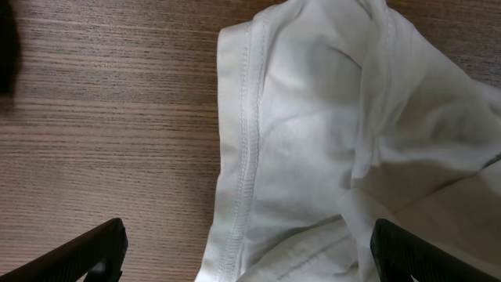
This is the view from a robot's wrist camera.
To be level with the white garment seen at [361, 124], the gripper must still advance 4.8 cm.
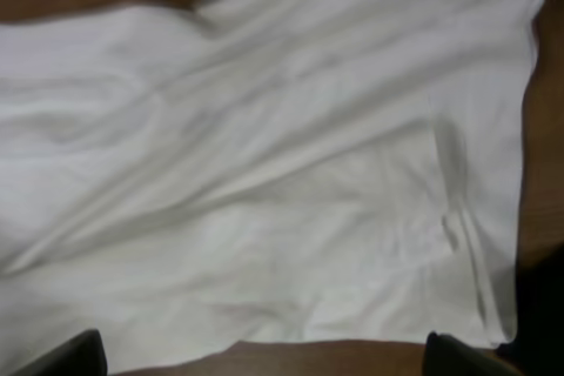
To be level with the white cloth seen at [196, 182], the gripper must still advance 15.4 cm.
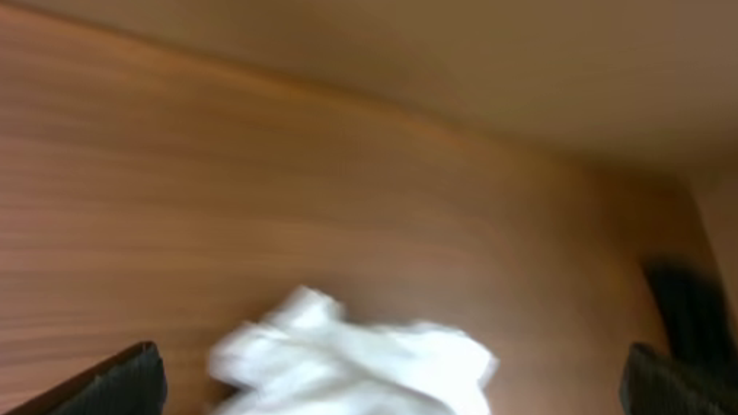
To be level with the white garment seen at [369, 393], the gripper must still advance 19.5 cm.
